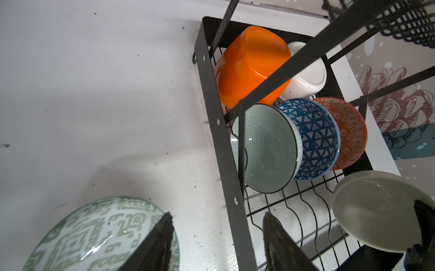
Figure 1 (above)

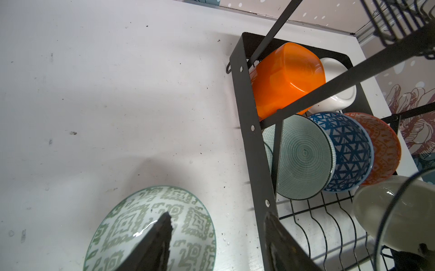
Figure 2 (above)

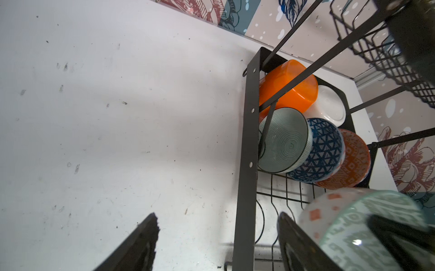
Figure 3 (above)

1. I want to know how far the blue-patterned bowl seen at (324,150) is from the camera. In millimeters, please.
258 mm.
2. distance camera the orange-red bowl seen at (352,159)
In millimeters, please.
287 mm.
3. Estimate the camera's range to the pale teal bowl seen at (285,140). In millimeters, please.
263 mm.
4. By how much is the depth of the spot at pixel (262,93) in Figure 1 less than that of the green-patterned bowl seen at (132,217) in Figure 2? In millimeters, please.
50 mm.
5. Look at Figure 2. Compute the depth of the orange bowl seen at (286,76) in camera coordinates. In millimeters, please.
209 mm.
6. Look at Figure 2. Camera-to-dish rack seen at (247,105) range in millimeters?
234 mm.
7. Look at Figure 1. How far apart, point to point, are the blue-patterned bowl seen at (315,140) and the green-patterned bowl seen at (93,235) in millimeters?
307 mm.
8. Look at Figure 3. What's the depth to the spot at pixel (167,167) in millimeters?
246 mm.
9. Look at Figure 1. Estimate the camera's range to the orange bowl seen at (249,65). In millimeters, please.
192 mm.
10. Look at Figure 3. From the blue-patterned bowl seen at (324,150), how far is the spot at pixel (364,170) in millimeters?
76 mm.
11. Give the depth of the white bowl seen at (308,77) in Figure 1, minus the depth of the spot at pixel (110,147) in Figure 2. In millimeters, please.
66 mm.
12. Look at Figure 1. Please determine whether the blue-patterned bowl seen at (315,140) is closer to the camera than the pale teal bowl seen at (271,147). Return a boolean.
False
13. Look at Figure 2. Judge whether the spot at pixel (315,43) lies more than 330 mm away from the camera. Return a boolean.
True
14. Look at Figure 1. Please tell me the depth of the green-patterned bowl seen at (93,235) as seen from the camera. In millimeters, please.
163 mm.
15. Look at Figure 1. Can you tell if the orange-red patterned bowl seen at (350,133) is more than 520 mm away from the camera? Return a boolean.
False
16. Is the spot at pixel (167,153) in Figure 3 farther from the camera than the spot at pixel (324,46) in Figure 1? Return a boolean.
True
